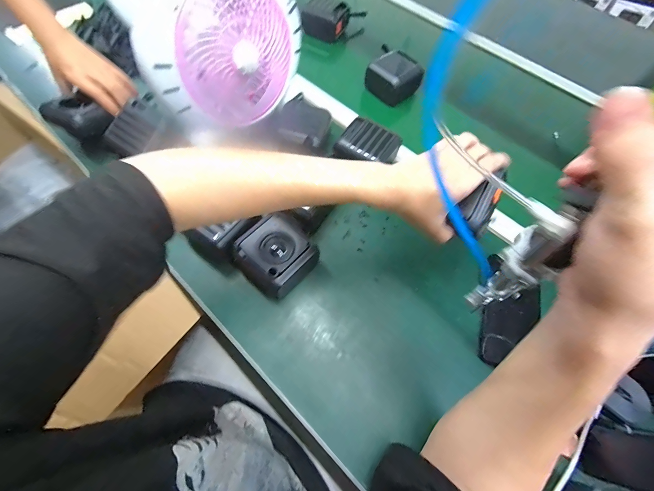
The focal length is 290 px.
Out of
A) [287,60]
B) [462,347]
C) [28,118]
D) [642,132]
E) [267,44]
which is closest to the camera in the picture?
[642,132]

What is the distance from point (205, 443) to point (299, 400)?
0.111 m

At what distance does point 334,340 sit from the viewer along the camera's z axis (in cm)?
38.5

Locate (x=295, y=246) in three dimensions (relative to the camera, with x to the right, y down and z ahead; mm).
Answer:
(-42, 1, 384)

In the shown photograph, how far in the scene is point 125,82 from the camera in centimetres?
48.2

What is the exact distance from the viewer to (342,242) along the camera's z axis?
0.444m

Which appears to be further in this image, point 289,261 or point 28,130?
point 28,130

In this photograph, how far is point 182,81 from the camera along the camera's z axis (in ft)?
1.295

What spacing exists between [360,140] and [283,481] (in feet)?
1.674

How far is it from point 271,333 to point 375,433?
174 mm

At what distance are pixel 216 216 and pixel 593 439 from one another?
475mm

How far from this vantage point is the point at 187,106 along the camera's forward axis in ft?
1.380

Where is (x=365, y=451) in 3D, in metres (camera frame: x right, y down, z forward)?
(0.044, 0.236, 0.329)

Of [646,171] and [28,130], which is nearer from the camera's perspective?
[646,171]

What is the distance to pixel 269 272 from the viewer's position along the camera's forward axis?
1.191 ft

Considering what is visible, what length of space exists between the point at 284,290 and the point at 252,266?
0.182ft

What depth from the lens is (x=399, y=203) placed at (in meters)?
0.293

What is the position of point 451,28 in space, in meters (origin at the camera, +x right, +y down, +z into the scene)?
(0.333, -0.581, 0.772)

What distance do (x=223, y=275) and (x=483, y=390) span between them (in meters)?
0.321

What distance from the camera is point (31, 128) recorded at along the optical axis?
673 mm

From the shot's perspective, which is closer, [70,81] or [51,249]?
[51,249]

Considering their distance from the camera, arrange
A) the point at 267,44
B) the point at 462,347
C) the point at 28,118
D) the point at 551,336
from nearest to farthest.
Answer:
the point at 551,336, the point at 462,347, the point at 267,44, the point at 28,118

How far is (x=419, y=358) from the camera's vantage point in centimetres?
35.9
